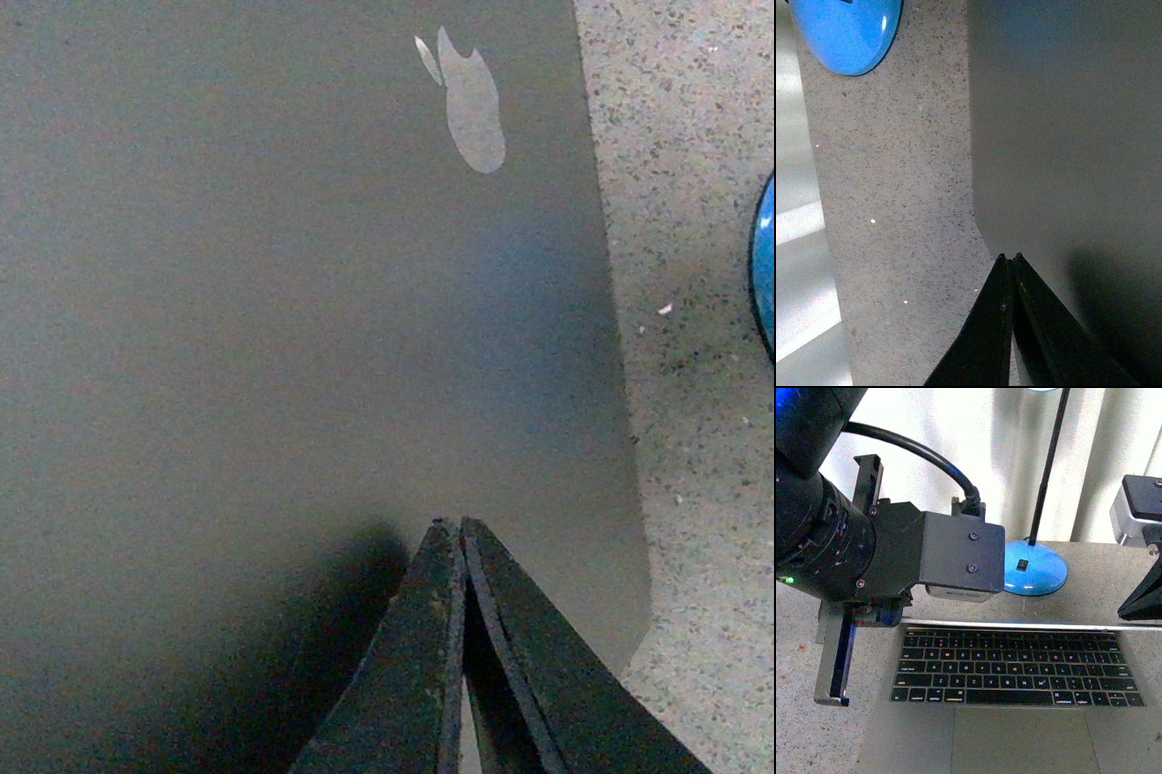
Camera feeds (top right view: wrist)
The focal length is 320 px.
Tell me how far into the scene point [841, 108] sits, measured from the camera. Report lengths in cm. It's about 32.7 centimetres away.
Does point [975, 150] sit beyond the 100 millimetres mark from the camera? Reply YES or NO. YES
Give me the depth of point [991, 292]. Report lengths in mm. It's roughly 78 millimetres from the lens.
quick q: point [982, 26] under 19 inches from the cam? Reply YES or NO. YES
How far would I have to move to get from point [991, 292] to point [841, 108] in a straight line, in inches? roughly 11.9 inches
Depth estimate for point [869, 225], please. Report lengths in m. 0.347 metres or so.
